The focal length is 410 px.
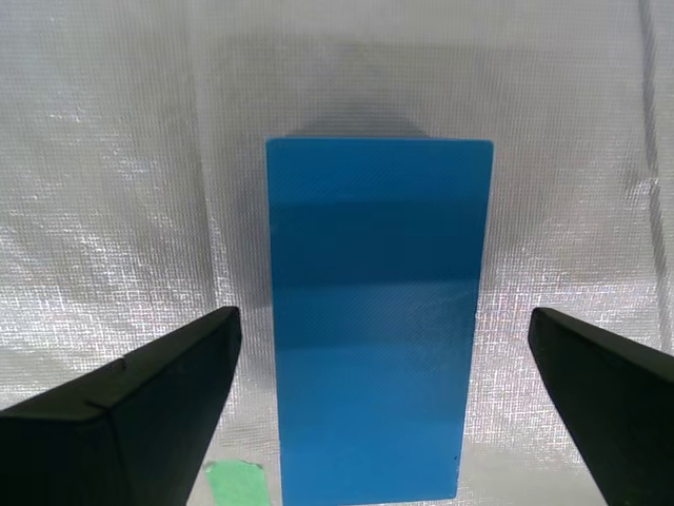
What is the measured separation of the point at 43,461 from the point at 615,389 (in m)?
0.090

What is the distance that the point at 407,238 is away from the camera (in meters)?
0.090

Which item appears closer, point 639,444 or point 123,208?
point 639,444

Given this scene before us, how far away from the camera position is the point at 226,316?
0.098 meters

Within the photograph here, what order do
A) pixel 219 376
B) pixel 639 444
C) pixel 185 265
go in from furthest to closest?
pixel 185 265
pixel 219 376
pixel 639 444

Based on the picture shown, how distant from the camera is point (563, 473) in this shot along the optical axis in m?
0.143

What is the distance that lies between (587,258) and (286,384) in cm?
9.2

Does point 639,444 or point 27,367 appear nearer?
point 639,444

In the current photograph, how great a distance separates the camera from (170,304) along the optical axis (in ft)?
0.377

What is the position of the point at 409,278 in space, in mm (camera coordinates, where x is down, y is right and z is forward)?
(5, 14, 93)

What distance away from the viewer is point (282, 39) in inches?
3.91

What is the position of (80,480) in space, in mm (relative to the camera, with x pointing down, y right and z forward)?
(29, -34, 53)

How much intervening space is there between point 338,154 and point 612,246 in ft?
0.287

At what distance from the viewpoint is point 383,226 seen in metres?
0.089

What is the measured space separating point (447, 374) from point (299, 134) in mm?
70

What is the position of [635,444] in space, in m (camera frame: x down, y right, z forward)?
(0.033, 0.051, 0.072)

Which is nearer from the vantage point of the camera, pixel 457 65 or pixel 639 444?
pixel 639 444

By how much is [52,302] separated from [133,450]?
0.071m

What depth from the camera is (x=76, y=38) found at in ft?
0.316

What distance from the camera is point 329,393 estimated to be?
99 mm

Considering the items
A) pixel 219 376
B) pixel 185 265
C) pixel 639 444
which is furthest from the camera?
pixel 185 265

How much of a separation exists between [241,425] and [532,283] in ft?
0.321

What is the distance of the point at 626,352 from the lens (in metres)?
0.076
